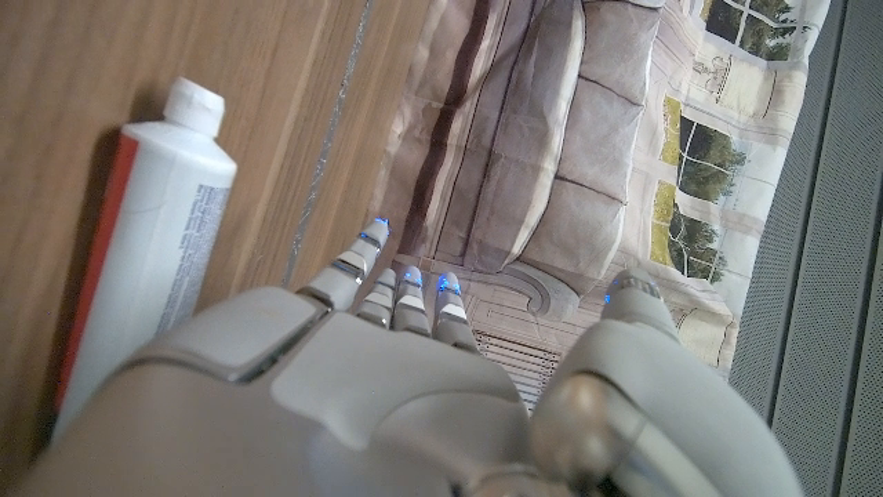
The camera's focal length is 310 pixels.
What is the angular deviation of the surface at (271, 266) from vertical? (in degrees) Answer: 90
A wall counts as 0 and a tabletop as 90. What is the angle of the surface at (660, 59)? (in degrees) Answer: 24
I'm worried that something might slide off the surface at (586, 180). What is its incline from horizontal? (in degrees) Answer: 85
